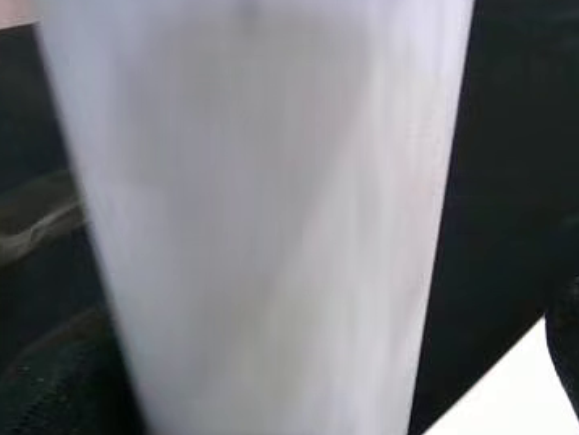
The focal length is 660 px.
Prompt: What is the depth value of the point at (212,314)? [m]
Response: 0.063 m

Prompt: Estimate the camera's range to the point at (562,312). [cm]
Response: 8.9 cm

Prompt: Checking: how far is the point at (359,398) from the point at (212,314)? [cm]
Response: 2.2 cm

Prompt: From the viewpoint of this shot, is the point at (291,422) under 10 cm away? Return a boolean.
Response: True

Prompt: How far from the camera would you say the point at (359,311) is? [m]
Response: 0.067 m

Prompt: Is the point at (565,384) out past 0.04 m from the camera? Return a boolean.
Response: True

